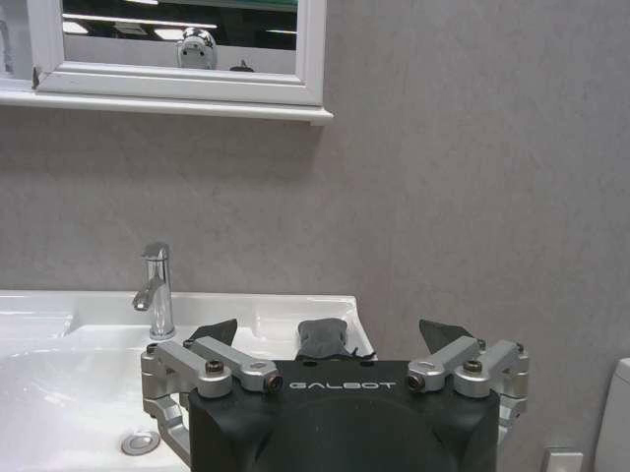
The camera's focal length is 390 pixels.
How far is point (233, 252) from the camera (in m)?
0.835
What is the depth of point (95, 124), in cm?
75.9
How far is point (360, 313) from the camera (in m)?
0.891
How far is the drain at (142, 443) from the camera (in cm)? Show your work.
Actual size: about 6.4 cm
Edges: (121, 443), (158, 443)
Apparent size = 158 - 121 = 37 px
Distance = focal length * actual size / apparent size = 390 * 6.4 / 37 = 67.5 cm
